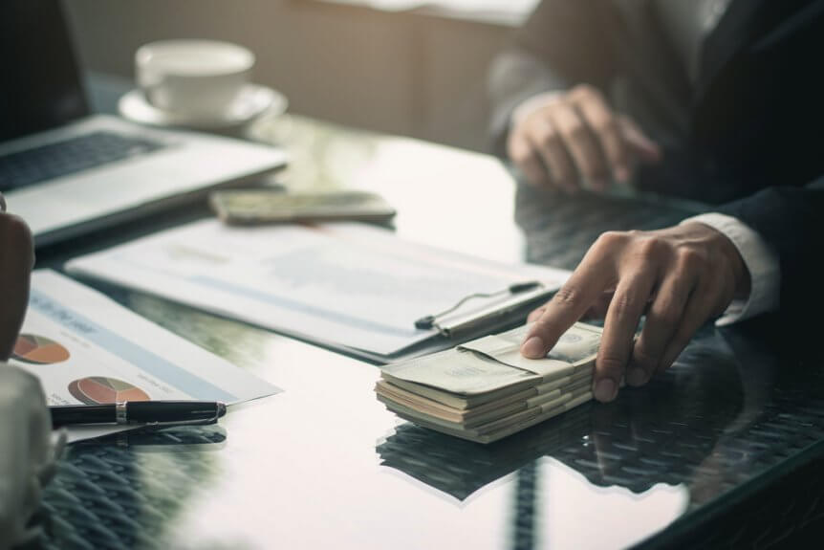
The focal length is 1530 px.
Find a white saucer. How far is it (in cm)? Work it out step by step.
Location: (221, 121)
Edge pixels: (121, 115), (286, 105)
Apparent span = √((286 − 121)² + (115 − 105)²) = 165 px
Physical span ≈ 14.3 cm
Distance = focal length × physical span / apparent span = 1530 × 14.3 / 165 = 132.6 cm
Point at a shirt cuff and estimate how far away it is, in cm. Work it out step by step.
Location: (753, 263)
Edge pixels: (729, 216), (764, 312)
Apparent span = √((764 − 729)² + (312 − 216)²) = 102 px
Physical span ≈ 6.2 cm
Distance = focal length × physical span / apparent span = 1530 × 6.2 / 102 = 93.0 cm
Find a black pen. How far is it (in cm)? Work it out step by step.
Location: (139, 412)
Edge pixels: (53, 414), (225, 410)
Apparent span = √((225 − 53)² + (414 − 410)²) = 172 px
Physical span ≈ 9.0 cm
Distance = focal length × physical span / apparent span = 1530 × 9.0 / 172 = 80.1 cm
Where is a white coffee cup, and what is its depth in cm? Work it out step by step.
Location: (192, 75)
Edge pixels: (136, 75), (249, 75)
Apparent span = 249 − 136 = 113 px
Physical span ≈ 9.7 cm
Distance = focal length × physical span / apparent span = 1530 × 9.7 / 113 = 131.3 cm
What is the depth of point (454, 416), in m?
0.779
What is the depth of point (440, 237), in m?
1.060
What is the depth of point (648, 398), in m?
0.832
